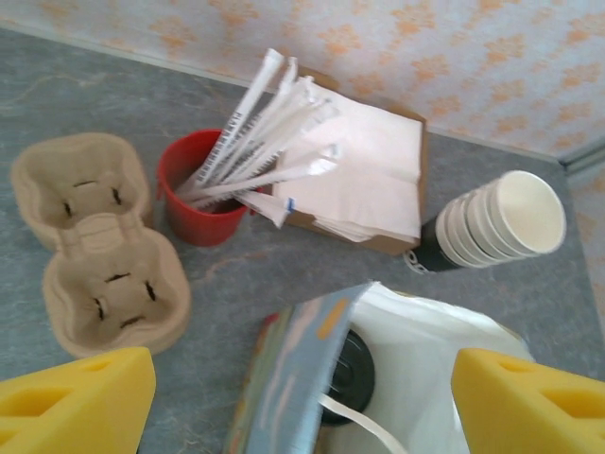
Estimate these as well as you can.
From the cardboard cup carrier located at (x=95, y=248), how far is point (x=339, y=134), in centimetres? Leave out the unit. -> 34.0
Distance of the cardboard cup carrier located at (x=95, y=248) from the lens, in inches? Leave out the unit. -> 12.5
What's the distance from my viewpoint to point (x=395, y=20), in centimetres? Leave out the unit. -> 46.4
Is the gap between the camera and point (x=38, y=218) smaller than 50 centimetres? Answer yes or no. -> yes
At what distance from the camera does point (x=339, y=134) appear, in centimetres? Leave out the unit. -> 51.7
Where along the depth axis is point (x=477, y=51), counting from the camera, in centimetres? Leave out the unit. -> 50.7
